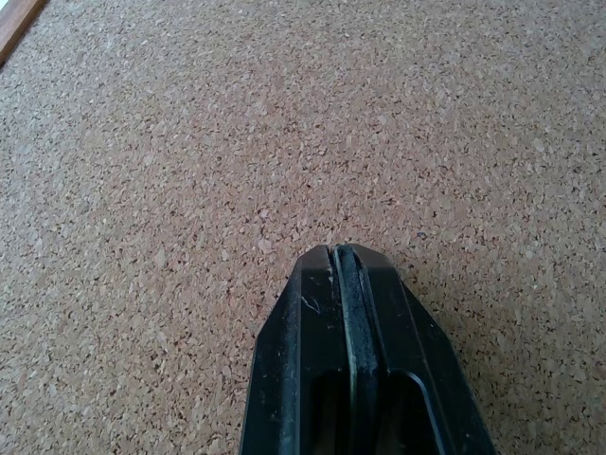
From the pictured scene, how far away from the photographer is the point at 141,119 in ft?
0.46

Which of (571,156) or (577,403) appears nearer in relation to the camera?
(577,403)

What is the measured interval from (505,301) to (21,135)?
0.590 feet

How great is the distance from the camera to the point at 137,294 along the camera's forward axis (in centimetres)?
11.1

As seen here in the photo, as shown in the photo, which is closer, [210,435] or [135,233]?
[210,435]

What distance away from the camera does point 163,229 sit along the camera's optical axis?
11.8cm

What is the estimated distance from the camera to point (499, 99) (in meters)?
0.12

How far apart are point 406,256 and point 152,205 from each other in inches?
3.24

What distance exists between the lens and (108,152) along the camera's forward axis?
135 mm

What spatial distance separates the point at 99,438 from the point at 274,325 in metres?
0.06

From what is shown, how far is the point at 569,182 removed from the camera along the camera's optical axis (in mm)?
106

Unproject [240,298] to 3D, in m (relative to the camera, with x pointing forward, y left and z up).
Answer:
(0.106, 0.018, -0.019)

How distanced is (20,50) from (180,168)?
11.1 cm

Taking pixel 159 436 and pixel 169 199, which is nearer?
pixel 159 436

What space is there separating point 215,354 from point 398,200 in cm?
6.8

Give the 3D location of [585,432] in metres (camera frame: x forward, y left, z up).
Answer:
(0.083, -0.064, -0.046)

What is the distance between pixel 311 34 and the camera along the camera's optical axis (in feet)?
0.47

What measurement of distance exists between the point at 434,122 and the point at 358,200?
0.04 meters

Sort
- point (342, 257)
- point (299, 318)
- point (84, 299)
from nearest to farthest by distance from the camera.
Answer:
point (299, 318) → point (342, 257) → point (84, 299)

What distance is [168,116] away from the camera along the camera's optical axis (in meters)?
0.14

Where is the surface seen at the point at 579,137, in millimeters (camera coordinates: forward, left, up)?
(111, -83, 28)

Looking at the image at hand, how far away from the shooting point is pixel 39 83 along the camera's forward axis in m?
0.15

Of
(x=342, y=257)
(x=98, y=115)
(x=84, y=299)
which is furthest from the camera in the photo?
(x=98, y=115)
